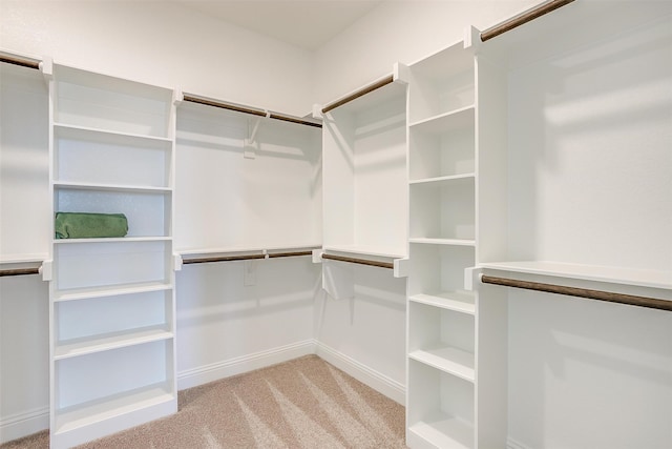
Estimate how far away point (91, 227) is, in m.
1.884
